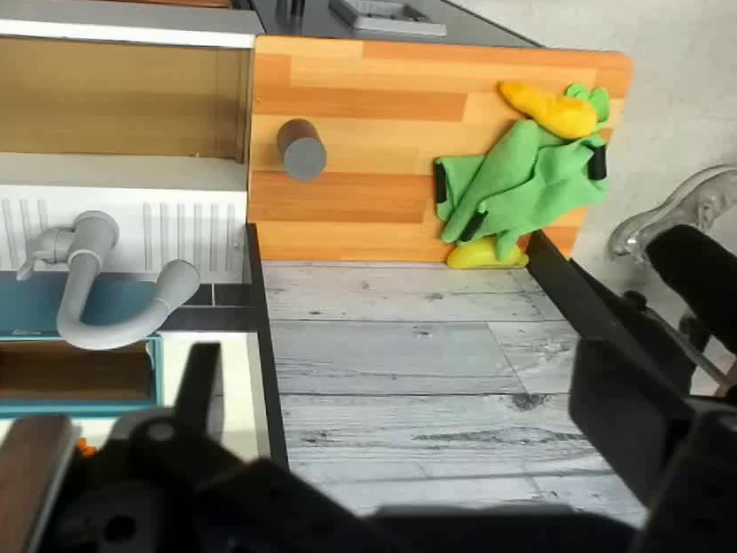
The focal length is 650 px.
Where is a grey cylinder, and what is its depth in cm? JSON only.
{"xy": [305, 157], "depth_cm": 61.9}
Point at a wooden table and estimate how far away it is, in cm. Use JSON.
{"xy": [380, 195], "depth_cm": 71.7}
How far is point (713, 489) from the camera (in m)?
0.092
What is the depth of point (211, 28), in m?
0.654
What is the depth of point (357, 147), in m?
0.686
